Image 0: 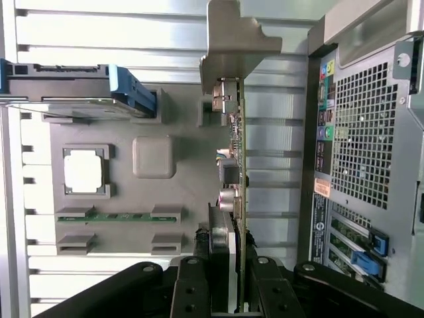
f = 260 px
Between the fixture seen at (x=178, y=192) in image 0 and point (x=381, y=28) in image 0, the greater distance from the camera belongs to the fixture seen at (x=178, y=192) in image 0.
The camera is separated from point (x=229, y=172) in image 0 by 12.8 centimeters.
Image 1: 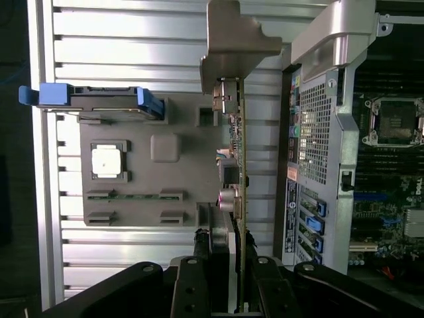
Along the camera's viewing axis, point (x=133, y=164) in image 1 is 40.6 centimeters out.
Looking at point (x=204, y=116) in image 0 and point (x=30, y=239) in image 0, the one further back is point (x=30, y=239) in image 0.
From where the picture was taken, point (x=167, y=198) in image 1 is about 39.1 centimeters away.
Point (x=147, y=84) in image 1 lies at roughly 40.0 centimeters from the camera.
